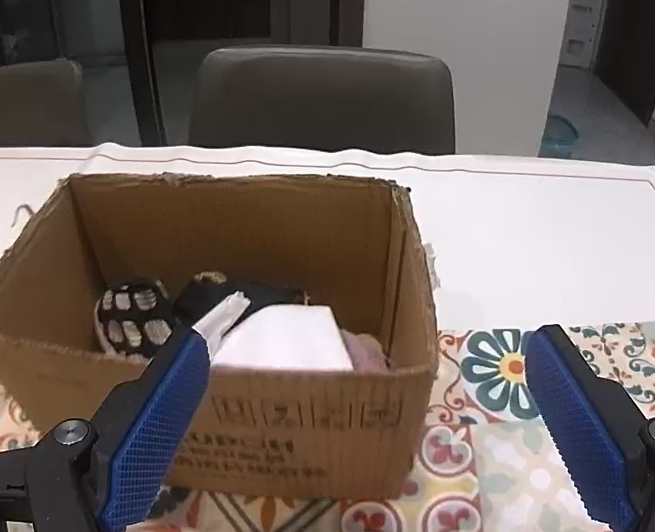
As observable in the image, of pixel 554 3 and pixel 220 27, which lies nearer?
pixel 554 3

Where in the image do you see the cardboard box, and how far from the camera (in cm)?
(233, 413), 20.9 cm

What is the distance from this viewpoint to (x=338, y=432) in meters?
0.22

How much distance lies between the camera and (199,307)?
0.979 feet

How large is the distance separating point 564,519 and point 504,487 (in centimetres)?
5.0

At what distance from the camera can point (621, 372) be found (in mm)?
352

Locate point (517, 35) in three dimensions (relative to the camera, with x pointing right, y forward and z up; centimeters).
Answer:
(54.5, 119.9, 65.3)

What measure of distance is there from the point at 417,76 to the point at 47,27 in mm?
1535

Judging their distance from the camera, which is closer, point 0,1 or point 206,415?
point 206,415

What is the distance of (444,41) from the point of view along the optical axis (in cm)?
124.6

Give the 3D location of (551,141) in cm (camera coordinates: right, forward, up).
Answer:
(83.3, 162.0, 44.8)

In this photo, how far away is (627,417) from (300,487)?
9.25 inches

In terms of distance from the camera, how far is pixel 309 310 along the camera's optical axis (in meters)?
0.29

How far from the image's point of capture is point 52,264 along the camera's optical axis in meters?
0.29

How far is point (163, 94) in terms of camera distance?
251.8 centimetres

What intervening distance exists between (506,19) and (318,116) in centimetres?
88.2

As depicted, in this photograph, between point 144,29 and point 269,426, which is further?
point 144,29

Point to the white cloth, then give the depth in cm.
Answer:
[284, 338], 27.1 cm

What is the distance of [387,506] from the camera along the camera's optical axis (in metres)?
0.29
